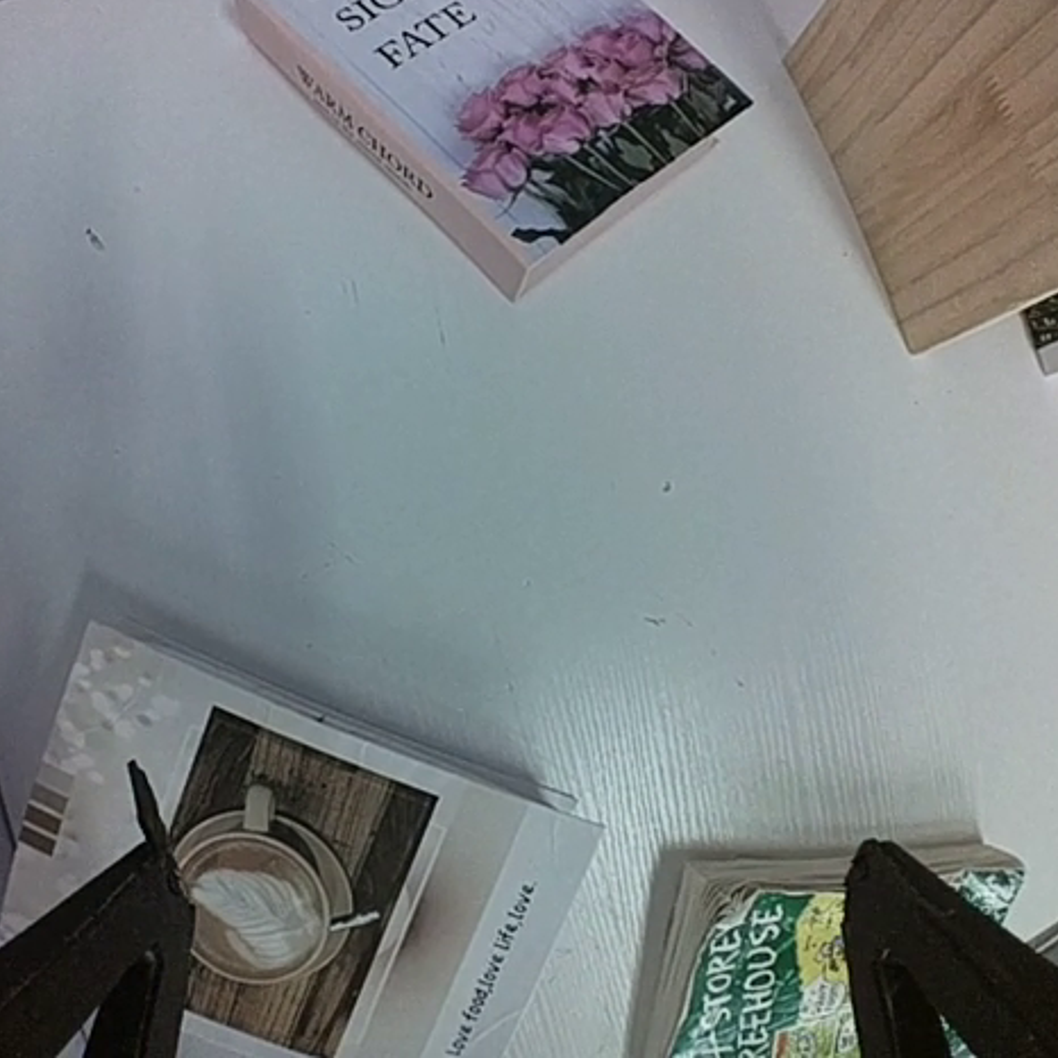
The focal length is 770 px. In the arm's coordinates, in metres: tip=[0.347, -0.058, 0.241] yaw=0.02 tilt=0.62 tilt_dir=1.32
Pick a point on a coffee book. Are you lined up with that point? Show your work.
Coffee book: at (380, 888)
Going straight down, the gripper lands at: (423, 703)
Gap right in the image ≈ -0.020 m
Gap up in the image ≈ -0.072 m
Image right, in the arm's axes = (cos(yaw), sin(yaw)) = (cos(0.02), sin(0.02)) = (1.000, 0.020)
Image up, in the arm's axes = (-sin(yaw), cos(yaw)) = (-0.020, 1.000)
Move = gap right × image right + gap up × image up = -0.020 × (1.000, 0.020) + (-0.072) × (-0.020, 1.000) = (-0.019, -0.072) m
New position = tip + move = (0.347, -0.058) + (-0.019, -0.072) = (0.328, -0.130) m
Distance to move = √((-0.019)² + (-0.072)²) = 0.074 m
Lined up (within 0.02 m)? 0.074 ≥ 0.02, so no
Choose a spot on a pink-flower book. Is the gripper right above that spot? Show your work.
Pink-flower book: at (527, 98)
Going straight down, the gripper lands at: (423, 703)
Gap right in the image ≈ 0.037 m
Gap up in the image ≈ 0.268 m
Image right, in the arm's axes = (cos(yaw), sin(yaw)) = (cos(0.02), sin(0.02)) = (1.000, 0.020)
Image up, in the arm's axes = (-sin(yaw), cos(yaw)) = (-0.020, 1.000)
Move = gap right × image right + gap up × image up = 0.037 × (1.000, 0.020) + 0.268 × (-0.020, 1.000) = (0.032, 0.269) m
New position = tip + move = (0.347, -0.058) + (0.032, 0.269) = (0.379, 0.211) m
Distance to move = √(0.032² + 0.269²) = 0.271 m
Lined up (within 0.02 m)? 0.271 ≥ 0.02, so no
